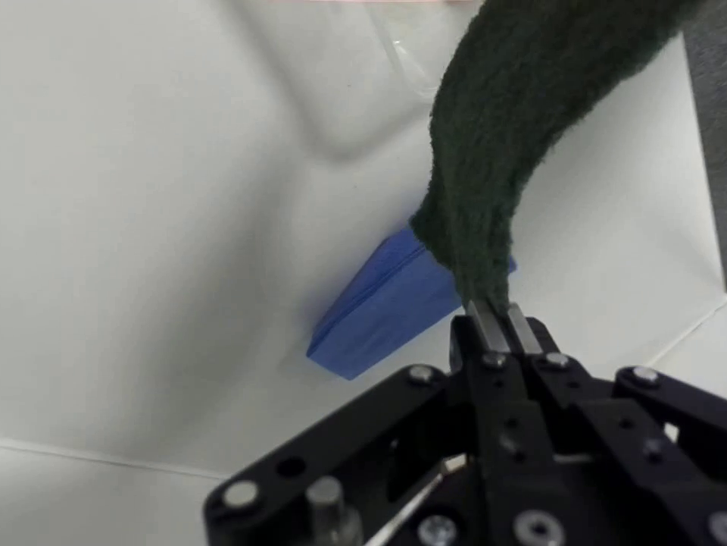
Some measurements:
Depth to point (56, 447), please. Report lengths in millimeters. Depth: 421 millimeters.
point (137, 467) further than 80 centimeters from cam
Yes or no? No
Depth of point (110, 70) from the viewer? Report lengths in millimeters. About 275 millimeters.
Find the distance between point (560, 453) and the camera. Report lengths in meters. Looks like 0.107 meters.
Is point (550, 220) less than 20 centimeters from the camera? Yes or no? No
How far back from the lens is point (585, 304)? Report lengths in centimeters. Roughly 60.6 centimeters.
